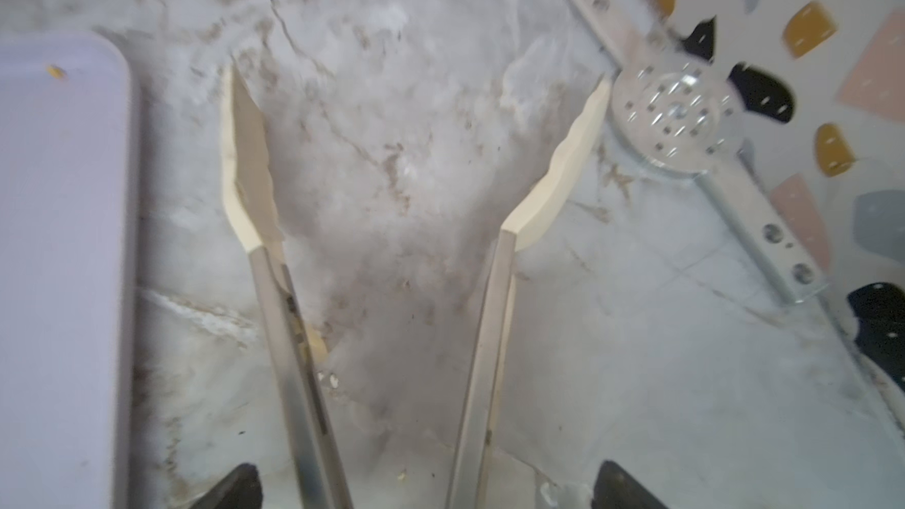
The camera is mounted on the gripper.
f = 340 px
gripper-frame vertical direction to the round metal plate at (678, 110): up
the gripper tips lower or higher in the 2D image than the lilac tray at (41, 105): lower
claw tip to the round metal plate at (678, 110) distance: 0.202 m
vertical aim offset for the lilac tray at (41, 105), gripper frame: up by 0.086 m
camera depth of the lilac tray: 0.168 m
